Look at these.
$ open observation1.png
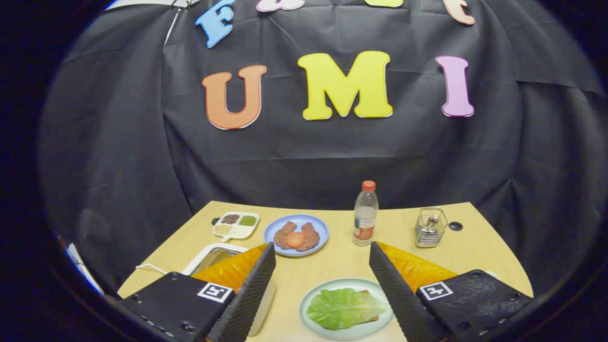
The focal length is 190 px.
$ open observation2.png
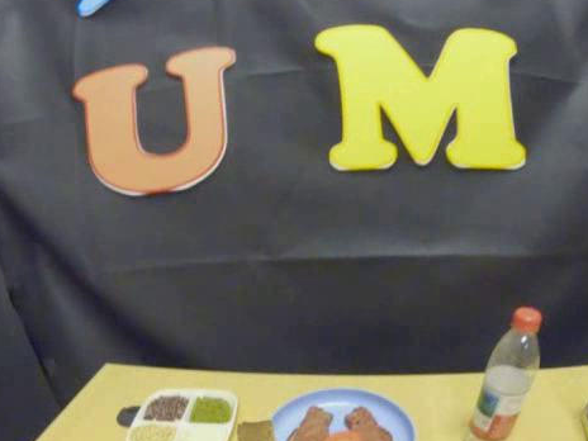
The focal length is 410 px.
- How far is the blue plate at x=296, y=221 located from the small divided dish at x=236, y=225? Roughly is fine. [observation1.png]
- 23 cm
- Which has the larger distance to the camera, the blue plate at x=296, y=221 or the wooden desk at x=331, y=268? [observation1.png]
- the blue plate
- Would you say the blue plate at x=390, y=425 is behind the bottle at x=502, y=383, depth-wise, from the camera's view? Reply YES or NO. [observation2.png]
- YES
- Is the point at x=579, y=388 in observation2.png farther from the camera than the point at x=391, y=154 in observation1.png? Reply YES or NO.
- NO
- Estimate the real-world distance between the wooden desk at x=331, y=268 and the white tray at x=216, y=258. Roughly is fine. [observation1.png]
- 30 cm
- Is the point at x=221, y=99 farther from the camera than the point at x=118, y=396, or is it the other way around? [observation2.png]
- the point at x=221, y=99
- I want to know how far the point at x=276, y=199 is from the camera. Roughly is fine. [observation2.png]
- 75 cm
